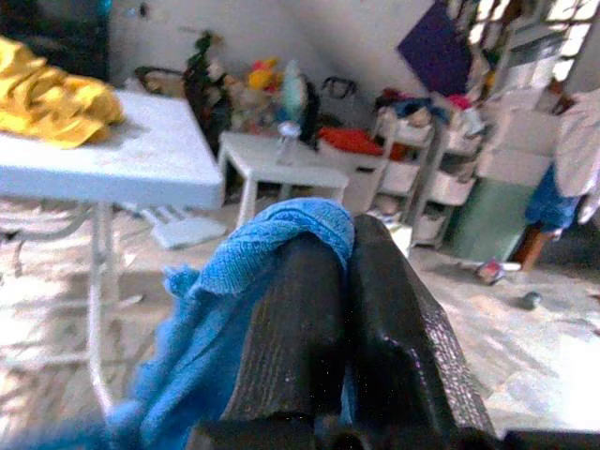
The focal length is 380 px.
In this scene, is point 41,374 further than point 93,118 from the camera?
Yes

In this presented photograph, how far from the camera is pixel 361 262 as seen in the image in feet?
0.241

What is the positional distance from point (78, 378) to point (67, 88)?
2.589ft

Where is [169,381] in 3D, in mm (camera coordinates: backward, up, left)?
(-109, -46, 37)

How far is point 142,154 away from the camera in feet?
1.955

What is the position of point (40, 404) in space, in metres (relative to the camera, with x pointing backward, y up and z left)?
(-0.942, -0.457, 0.640)

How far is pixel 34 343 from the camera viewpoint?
1104 mm

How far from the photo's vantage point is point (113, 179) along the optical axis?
0.499m

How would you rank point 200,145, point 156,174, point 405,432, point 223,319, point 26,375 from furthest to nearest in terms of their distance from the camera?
point 26,375, point 200,145, point 156,174, point 223,319, point 405,432

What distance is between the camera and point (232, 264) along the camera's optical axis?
85 mm

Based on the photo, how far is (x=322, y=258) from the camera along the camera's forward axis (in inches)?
2.84

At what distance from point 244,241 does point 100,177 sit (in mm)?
482

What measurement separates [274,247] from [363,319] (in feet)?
0.085

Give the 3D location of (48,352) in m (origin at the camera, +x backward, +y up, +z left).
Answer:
(-1.086, -0.380, 0.719)

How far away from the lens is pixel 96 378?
0.917 meters

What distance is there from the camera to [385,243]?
0.080m

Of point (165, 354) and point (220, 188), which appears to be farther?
point (220, 188)

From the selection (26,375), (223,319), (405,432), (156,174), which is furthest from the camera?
(26,375)

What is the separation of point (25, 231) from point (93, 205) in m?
0.171

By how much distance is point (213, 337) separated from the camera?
0.101 m

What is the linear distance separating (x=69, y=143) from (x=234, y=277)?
580 millimetres

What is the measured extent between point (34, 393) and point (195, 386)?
114.5 centimetres
